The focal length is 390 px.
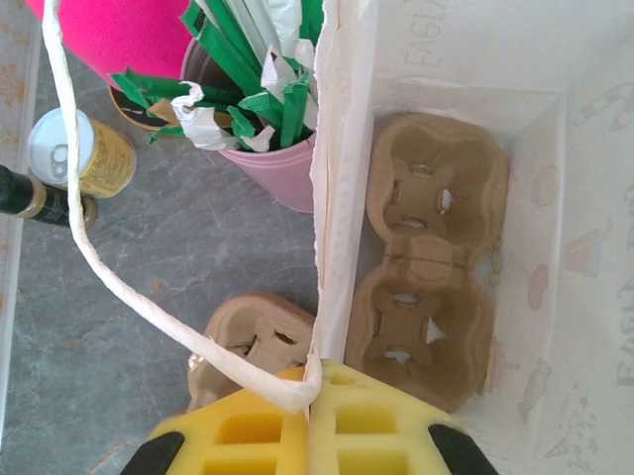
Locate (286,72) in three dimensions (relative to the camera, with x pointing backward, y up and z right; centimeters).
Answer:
(-15.2, 6.5, -1.0)

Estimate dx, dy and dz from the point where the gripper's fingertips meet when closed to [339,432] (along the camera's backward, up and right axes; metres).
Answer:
(0.030, 0.003, 0.003)

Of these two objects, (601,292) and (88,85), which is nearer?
(601,292)

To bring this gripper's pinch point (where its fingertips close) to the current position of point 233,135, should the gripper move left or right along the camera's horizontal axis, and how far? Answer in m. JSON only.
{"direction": "left", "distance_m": 0.038}

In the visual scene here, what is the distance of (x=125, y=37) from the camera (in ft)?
0.68

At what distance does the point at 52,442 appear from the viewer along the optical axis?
1.282 ft

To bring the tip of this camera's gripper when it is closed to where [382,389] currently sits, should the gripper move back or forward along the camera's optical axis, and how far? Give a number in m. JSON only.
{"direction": "back", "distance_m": 0.018}

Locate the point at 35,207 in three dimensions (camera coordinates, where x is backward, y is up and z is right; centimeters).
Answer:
(-34.7, 2.8, -24.9)

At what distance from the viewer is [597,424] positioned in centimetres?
15.4

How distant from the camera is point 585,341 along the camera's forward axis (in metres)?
0.17

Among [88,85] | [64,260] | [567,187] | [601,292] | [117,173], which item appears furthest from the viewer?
[88,85]

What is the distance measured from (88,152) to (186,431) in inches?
14.40

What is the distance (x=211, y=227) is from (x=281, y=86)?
256 mm

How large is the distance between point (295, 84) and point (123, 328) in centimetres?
34.0

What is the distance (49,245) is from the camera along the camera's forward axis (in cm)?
42.5

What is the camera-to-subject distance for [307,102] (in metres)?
0.18

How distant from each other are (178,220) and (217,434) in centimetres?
35.9

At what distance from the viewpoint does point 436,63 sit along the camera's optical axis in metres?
0.20

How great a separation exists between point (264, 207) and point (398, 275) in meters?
0.18

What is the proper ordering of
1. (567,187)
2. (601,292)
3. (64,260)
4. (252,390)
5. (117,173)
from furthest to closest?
(64,260) → (117,173) → (567,187) → (601,292) → (252,390)

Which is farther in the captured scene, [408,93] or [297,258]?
[297,258]

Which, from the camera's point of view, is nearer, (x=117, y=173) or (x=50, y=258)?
(x=117, y=173)

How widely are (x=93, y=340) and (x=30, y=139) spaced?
0.21m

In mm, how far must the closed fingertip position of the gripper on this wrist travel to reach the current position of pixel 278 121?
130

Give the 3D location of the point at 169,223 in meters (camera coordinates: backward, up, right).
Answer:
(-0.398, 0.016, -0.145)

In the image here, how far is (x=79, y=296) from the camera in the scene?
407 millimetres

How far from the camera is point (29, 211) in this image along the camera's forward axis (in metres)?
0.35
